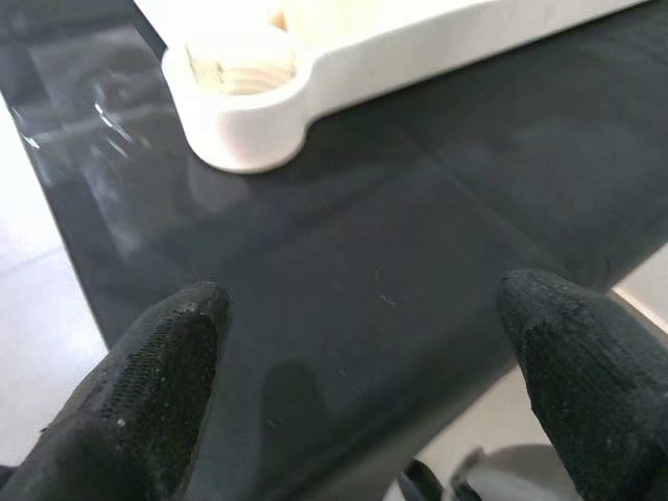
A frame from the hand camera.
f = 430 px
Q: How far is pixel [367, 440] from where the picture was taken? (in inches)
A: 5.8 inches
Q: How far is pixel [343, 188] from where the picture was taken? (in inches)
A: 8.3 inches
Q: How far is pixel [150, 437] from where the picture was taken? (in inches)
A: 2.5 inches
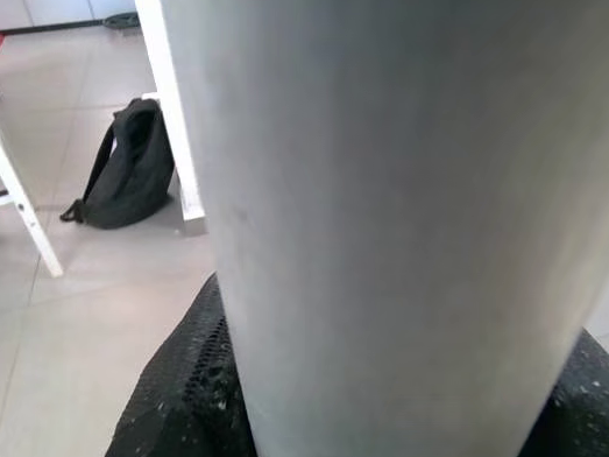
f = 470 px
Q: How far is pixel [387, 164] from where the picture was taken? (in inches)
A: 1.8 inches
Q: How far is pixel [575, 33] from where the picture was taken? (in inches)
A: 1.6 inches
Q: How far is pixel [295, 183] from where the picture was taken? (in inches)
A: 1.9 inches
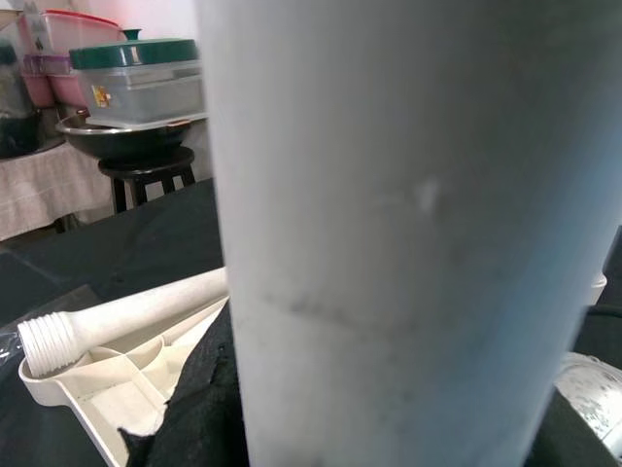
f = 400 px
Q: How far is pixel [64, 53] from where the picture was taken? (in inches)
A: 40.6 inches
Q: How far is pixel [86, 24] from where the picture was taken? (in inches)
A: 40.9 inches
Q: How far is pixel [122, 71] from where the picture was taken? (in inches)
A: 34.2 inches
